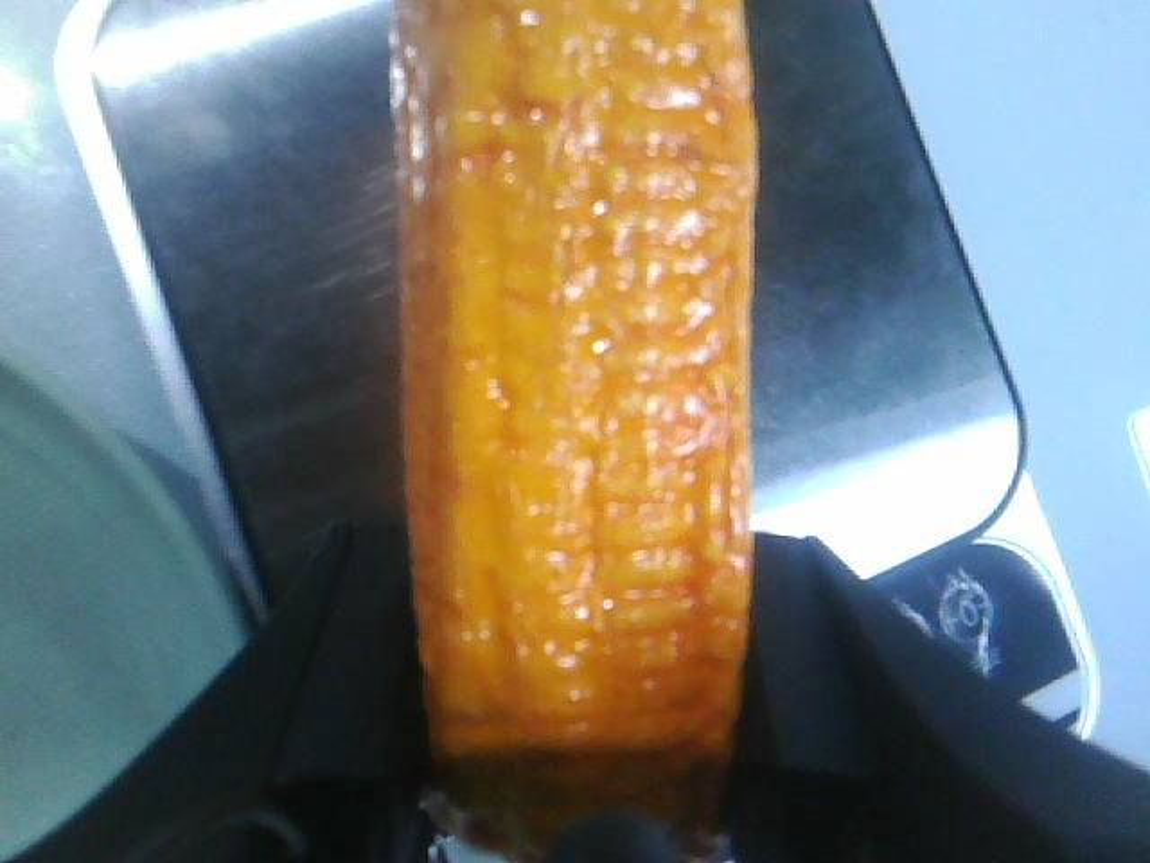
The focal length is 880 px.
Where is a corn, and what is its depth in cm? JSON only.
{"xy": [577, 148], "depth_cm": 7.9}
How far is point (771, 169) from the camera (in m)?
0.159
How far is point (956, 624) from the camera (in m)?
0.174
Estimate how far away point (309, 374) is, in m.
0.136
